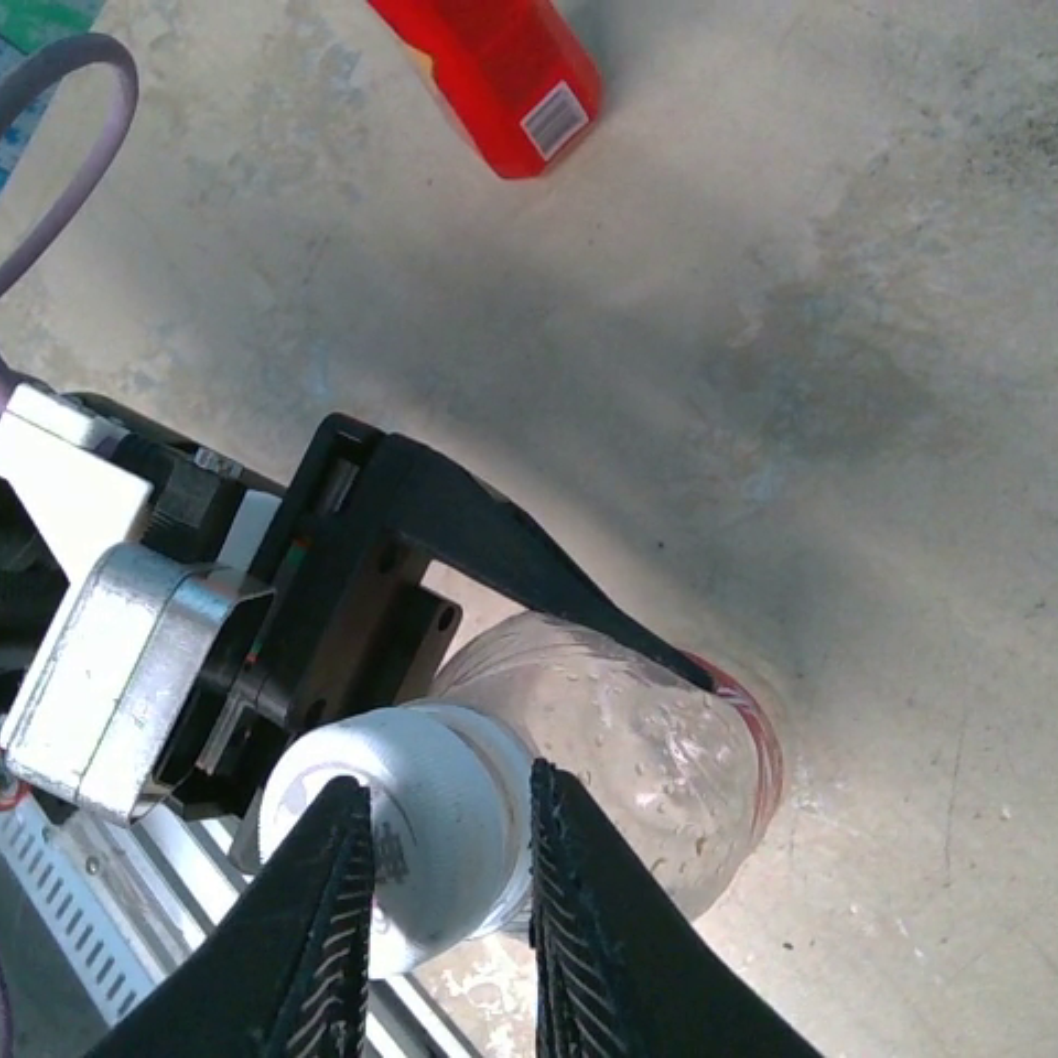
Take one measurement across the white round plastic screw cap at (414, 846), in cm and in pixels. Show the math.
Actual size: about 3.0 cm
Opposite edges: (355, 716), (458, 943)
Size in pixels = sqrt((458 - 355)^2 + (943 - 716)^2) = 249 px
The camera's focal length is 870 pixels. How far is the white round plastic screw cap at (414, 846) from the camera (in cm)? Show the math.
Distance = focal length * actual size / size in pixels = 870 * 3.0 / 249 = 10.5 cm
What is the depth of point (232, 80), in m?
0.51
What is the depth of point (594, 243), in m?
0.38
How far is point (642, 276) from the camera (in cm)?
37.1
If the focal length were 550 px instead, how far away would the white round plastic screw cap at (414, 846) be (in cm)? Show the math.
Distance = focal length * actual size / size in pixels = 550 * 3.0 / 249 = 6.6 cm
